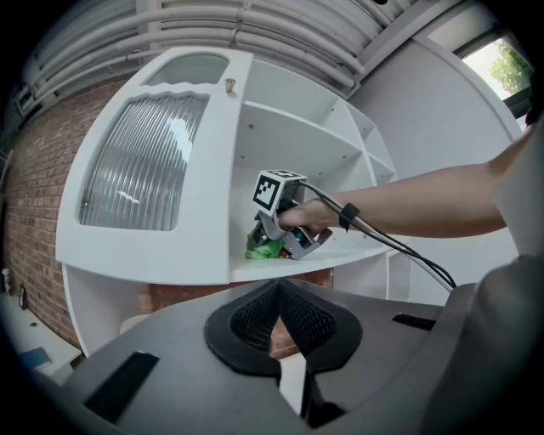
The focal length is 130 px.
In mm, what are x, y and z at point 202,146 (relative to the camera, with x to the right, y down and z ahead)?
(-100, -97, 152)

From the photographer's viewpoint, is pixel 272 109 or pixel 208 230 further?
pixel 272 109

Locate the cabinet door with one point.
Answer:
(144, 161)

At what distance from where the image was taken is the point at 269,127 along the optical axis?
0.916 ft

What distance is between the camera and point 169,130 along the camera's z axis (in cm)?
14.2

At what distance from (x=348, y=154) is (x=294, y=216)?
1.141ft

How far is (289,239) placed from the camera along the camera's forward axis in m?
0.22

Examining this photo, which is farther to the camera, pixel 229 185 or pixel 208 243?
pixel 229 185

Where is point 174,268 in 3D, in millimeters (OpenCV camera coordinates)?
(-110, 58, 115)

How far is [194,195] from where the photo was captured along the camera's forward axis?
13.8 cm

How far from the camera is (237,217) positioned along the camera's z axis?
0.41 meters

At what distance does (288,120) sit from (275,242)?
0.28 m

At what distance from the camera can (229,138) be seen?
0.17 m

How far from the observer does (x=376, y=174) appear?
49.1 centimetres

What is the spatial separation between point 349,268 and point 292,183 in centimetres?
40.2

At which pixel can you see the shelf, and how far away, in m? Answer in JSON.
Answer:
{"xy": [294, 267], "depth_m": 0.186}

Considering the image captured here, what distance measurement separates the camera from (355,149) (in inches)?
13.82

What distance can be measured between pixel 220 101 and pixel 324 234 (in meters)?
0.30

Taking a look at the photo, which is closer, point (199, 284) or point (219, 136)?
point (199, 284)
